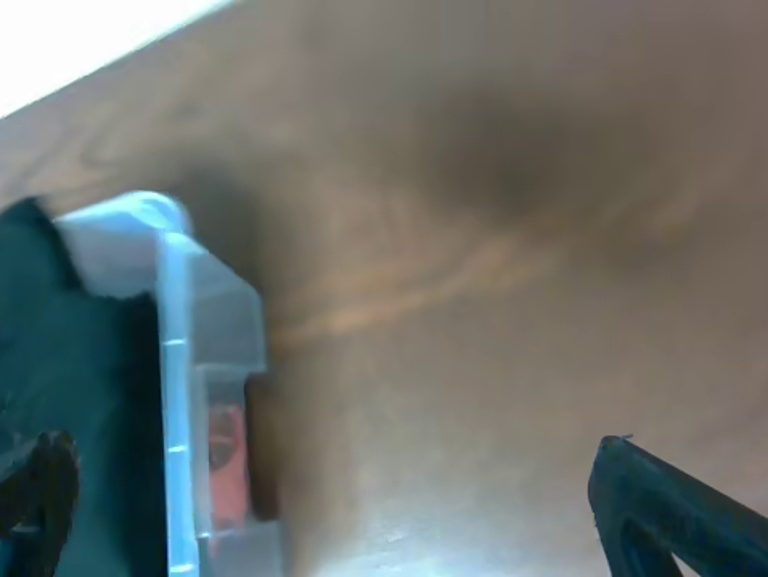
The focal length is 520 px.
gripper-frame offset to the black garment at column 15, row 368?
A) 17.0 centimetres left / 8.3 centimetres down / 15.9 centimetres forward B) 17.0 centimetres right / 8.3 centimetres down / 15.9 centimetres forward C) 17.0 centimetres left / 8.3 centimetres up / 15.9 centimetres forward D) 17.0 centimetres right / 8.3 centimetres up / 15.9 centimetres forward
A
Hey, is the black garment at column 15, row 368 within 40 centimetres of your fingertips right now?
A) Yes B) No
A
